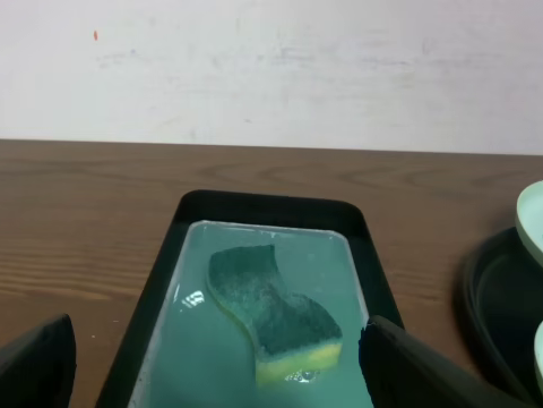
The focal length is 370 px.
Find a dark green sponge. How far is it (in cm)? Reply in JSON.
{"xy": [292, 329], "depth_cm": 26.0}
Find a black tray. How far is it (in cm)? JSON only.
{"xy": [508, 296], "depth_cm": 32.6}
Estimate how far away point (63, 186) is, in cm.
49.3
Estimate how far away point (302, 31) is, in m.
0.519
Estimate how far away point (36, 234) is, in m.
0.401
